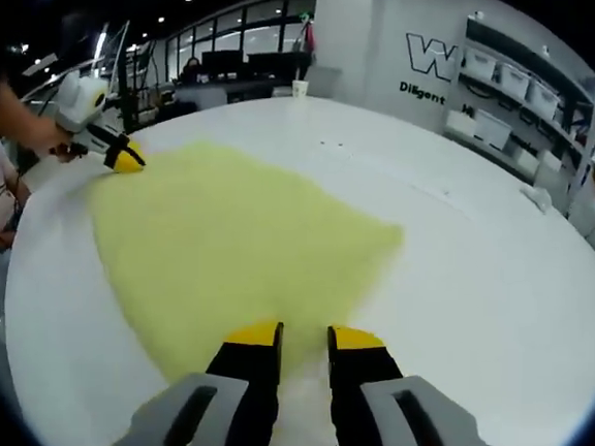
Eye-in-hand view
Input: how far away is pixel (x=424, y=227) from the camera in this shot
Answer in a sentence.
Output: Along the camera's viewing axis, pixel (x=424, y=227) is 0.214 m out.
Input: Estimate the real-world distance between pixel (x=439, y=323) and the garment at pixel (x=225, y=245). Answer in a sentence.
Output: The direct distance between pixel (x=439, y=323) and the garment at pixel (x=225, y=245) works out to 0.180 m.
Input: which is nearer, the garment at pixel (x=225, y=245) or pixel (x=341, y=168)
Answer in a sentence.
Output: Of pixel (x=341, y=168) and the garment at pixel (x=225, y=245), the one nearer the lens is the garment at pixel (x=225, y=245).
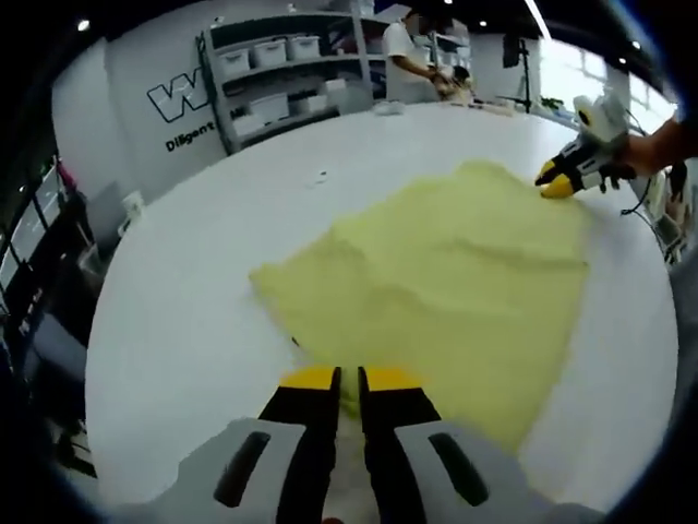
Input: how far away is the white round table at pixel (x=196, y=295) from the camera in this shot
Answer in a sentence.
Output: Along the camera's viewing axis, the white round table at pixel (x=196, y=295) is 0.194 m out.
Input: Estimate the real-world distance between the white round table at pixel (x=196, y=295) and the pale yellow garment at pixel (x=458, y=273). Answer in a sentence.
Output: The direct distance between the white round table at pixel (x=196, y=295) and the pale yellow garment at pixel (x=458, y=273) works out to 0.242 m.
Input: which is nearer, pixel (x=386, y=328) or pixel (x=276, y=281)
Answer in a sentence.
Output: Of pixel (x=276, y=281) and pixel (x=386, y=328), the one nearer the lens is pixel (x=386, y=328).
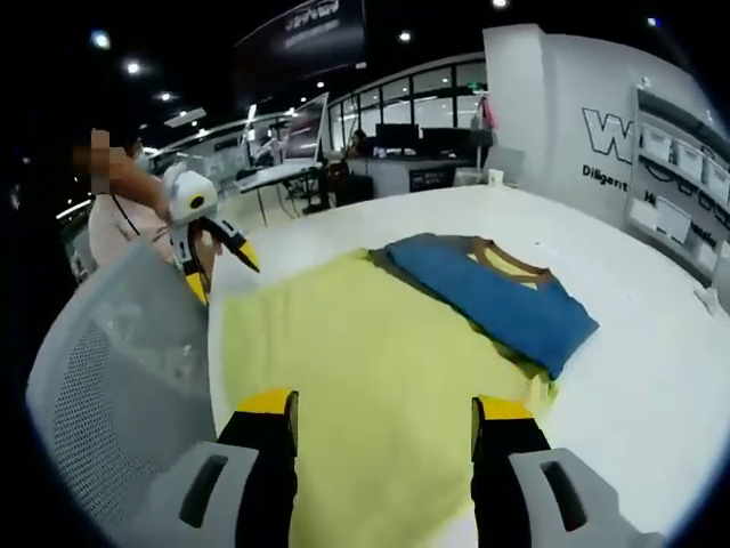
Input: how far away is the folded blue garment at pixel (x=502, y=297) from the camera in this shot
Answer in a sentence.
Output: Along the camera's viewing axis, the folded blue garment at pixel (x=502, y=297) is 0.278 m out.
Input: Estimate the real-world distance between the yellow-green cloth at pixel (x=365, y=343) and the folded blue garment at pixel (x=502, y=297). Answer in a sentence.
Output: The direct distance between the yellow-green cloth at pixel (x=365, y=343) and the folded blue garment at pixel (x=502, y=297) works out to 0.179 m.
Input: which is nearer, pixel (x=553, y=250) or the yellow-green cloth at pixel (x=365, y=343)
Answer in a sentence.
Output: Of the yellow-green cloth at pixel (x=365, y=343) and pixel (x=553, y=250), the one nearer the lens is the yellow-green cloth at pixel (x=365, y=343).
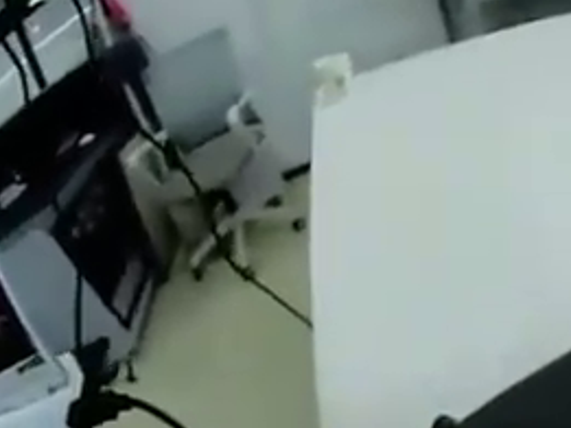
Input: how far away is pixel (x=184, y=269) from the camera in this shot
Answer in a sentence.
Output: Along the camera's viewing axis, pixel (x=184, y=269) is 2.347 m out.
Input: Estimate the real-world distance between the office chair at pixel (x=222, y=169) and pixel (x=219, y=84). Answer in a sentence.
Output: The direct distance between the office chair at pixel (x=222, y=169) and pixel (x=219, y=84) works out to 0.492 m.
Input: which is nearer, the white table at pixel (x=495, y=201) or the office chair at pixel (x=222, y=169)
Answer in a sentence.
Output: Of the office chair at pixel (x=222, y=169) and the white table at pixel (x=495, y=201), the one nearer the lens is the white table.
